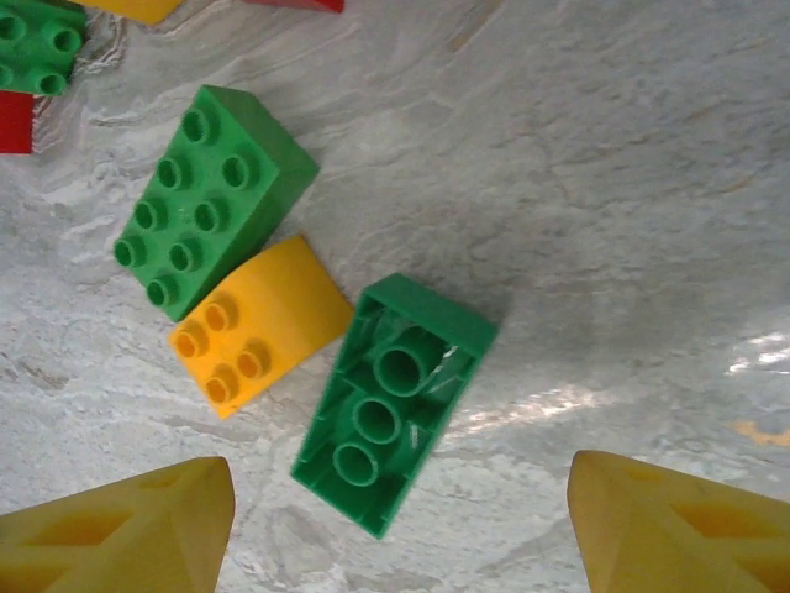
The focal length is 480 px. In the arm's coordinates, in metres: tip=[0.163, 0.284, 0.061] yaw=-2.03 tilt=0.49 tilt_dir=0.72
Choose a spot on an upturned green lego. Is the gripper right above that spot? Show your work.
Upturned green lego: at (393, 402)
Going straight down, the gripper lands at: (450, 416)
Gap right in the image: about -0.013 m
Gap up in the image: about 0.002 m
Image right, in the arm's axes = (cos(yaw), sin(yaw)) = (cos(-2.03), sin(-2.03)) = (-0.443, -0.896)
Image up, in the arm's axes = (-sin(yaw), cos(yaw)) = (0.896, -0.443)
Move = gap right * image right + gap up * image up = -0.013 * (-0.443, -0.896) + 0.002 * (0.896, -0.443) = (0.008, 0.011) m
New position = tip + move = (0.163, 0.284) + (0.008, 0.011) = (0.171, 0.295) m
Length of the move = sqrt(0.008^2 + 0.011^2) = 0.014 m
Lined up (within 0.02 m)? 0.014 < 0.02, so yes
